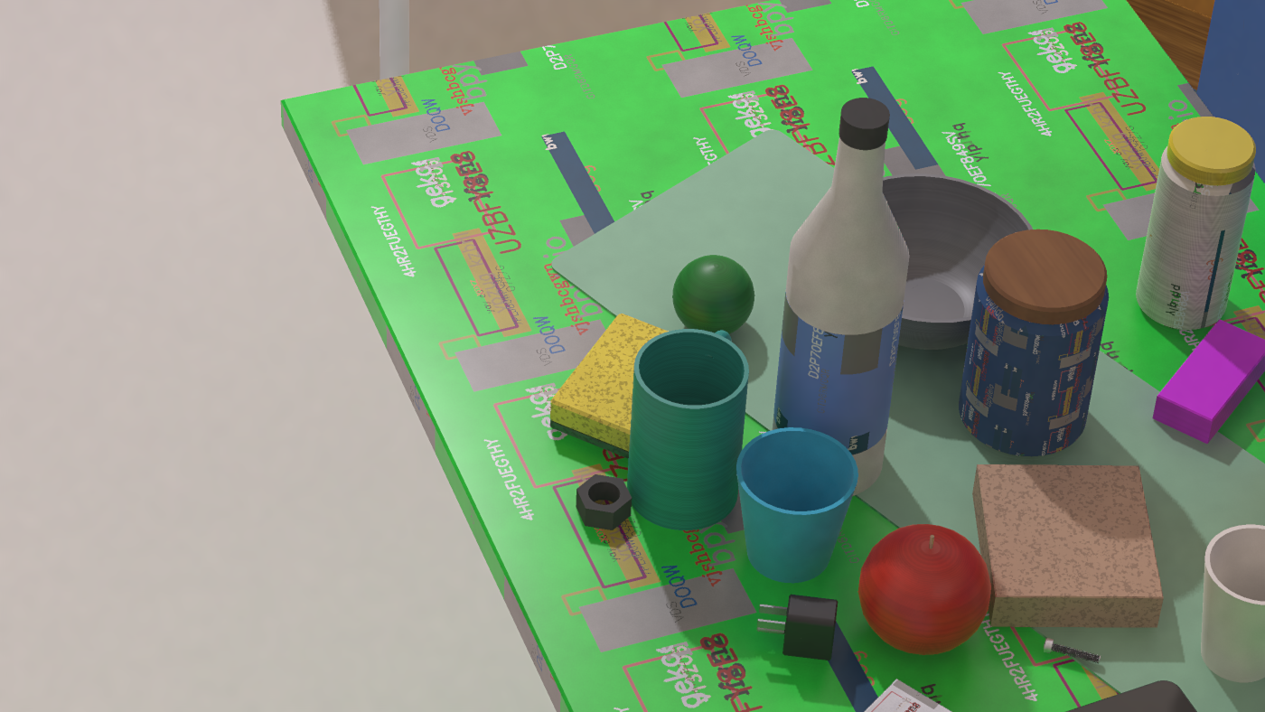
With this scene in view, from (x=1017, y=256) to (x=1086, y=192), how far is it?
0.28m

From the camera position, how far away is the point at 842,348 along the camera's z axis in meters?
2.25

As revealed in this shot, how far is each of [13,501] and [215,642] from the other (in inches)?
9.95

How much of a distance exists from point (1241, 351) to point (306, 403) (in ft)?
3.65

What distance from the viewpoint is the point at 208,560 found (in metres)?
3.13

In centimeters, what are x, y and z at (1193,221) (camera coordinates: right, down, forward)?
(38.1, -9.1, 240.8)

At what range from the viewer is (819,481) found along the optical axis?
90.66 inches

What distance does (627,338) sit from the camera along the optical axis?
2.41 m

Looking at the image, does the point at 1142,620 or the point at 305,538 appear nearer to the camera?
the point at 1142,620

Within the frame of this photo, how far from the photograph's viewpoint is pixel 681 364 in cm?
231.7

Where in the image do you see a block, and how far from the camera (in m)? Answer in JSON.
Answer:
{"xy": [1212, 381], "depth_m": 2.410}

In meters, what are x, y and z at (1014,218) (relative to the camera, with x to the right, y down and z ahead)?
(0.267, -0.096, 2.474)

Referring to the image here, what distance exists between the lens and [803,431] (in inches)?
90.04

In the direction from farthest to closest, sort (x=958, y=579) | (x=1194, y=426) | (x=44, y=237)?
(x=44, y=237)
(x=1194, y=426)
(x=958, y=579)

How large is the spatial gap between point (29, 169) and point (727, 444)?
4.615 feet

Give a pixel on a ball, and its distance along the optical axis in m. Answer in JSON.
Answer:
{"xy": [713, 295], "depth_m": 2.416}

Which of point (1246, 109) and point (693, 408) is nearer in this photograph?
point (693, 408)

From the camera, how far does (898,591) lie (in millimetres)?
2206

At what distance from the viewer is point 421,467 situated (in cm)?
322.8
